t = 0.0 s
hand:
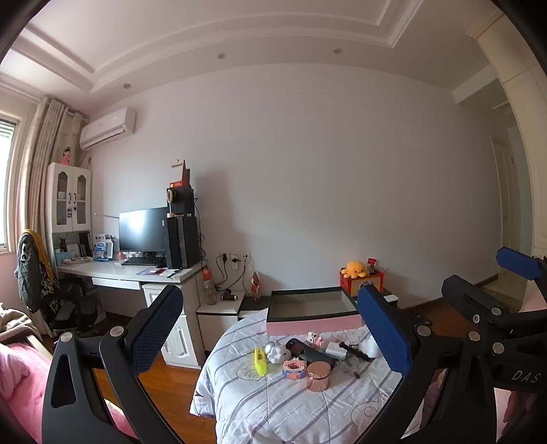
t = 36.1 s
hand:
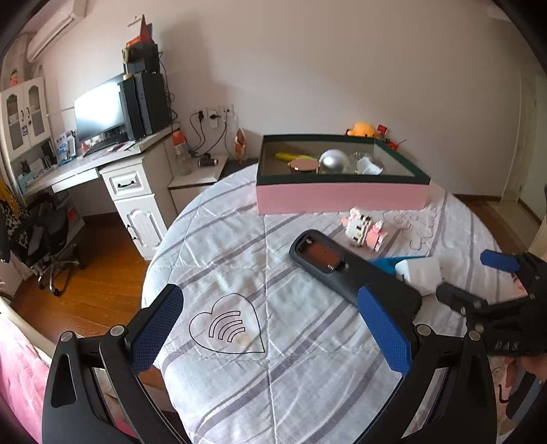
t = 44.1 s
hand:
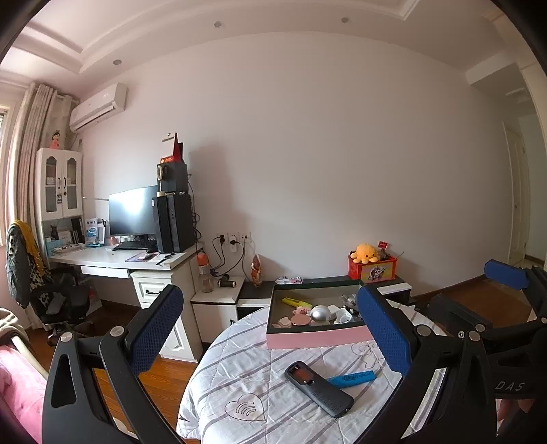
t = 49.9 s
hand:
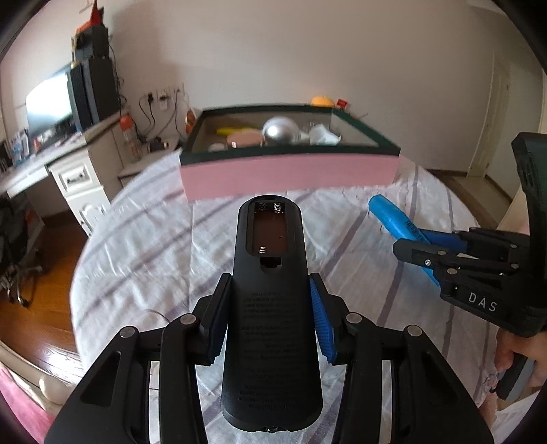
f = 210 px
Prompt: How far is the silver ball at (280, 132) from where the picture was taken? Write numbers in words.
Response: Twenty-four centimetres

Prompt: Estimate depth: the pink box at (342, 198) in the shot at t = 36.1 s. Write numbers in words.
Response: Twenty-eight centimetres

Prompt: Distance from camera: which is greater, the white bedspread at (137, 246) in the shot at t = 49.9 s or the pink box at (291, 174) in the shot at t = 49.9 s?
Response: The pink box

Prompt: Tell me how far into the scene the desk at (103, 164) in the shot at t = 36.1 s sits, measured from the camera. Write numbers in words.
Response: Eighty centimetres

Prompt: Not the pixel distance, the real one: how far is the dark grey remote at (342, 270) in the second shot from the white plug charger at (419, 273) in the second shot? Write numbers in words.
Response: Eight centimetres

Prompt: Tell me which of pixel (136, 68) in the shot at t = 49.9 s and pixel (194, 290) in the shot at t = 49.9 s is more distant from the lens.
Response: Pixel (136, 68) in the shot at t = 49.9 s

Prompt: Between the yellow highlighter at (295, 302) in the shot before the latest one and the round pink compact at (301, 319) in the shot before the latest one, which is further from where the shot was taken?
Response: The yellow highlighter

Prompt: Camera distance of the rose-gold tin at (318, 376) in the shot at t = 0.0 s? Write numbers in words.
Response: Thirty-one centimetres

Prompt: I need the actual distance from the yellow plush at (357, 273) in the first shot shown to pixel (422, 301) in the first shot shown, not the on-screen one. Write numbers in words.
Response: One hundred two centimetres

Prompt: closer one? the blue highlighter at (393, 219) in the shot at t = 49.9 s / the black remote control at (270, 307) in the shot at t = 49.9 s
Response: The black remote control

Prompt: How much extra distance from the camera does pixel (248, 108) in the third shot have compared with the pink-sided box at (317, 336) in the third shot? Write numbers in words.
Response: One hundred three centimetres

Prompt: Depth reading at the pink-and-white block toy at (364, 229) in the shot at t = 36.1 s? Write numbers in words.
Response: Twenty-two centimetres

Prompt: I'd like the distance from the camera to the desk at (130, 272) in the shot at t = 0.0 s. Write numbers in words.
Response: One hundred twenty-eight centimetres

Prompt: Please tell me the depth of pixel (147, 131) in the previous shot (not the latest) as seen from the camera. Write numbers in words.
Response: One hundred forty-eight centimetres

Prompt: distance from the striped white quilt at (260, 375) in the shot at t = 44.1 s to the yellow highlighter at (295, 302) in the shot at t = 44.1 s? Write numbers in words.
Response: Twenty-eight centimetres

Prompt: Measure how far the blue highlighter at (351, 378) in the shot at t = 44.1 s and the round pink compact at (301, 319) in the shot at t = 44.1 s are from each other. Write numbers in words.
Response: Eighteen centimetres

